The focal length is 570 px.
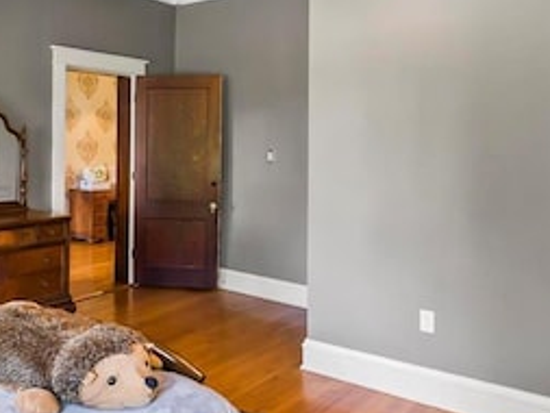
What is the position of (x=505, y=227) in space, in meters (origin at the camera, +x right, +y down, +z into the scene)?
(1.11, 0.07, 3.08)

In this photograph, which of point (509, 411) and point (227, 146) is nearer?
point (509, 411)

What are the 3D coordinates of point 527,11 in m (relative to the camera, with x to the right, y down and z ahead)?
(1.21, -0.97, 2.92)

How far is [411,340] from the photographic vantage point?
3404 mm

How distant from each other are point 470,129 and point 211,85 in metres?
2.70

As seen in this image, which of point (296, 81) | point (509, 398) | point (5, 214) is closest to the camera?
point (509, 398)

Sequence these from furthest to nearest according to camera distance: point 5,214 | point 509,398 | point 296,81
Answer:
point 296,81 > point 5,214 > point 509,398

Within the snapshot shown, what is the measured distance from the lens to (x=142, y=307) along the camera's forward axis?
481 centimetres

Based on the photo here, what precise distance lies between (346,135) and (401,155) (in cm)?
35

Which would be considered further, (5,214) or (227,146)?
(227,146)

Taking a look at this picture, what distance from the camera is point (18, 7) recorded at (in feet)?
13.3

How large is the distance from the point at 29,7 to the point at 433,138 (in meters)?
3.15

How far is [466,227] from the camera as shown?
317 cm

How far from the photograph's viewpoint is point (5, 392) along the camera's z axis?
1.71m

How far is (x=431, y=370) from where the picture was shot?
132 inches

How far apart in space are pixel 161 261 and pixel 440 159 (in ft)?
10.0

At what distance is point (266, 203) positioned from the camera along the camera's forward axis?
528 cm

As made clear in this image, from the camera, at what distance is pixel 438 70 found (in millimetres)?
3163

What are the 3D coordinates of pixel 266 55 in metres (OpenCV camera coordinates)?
(-0.10, -1.39, 5.11)

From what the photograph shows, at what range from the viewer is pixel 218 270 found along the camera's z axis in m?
5.54

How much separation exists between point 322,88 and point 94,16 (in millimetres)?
2397

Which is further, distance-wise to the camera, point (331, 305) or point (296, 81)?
point (296, 81)

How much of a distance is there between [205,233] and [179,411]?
12.2ft
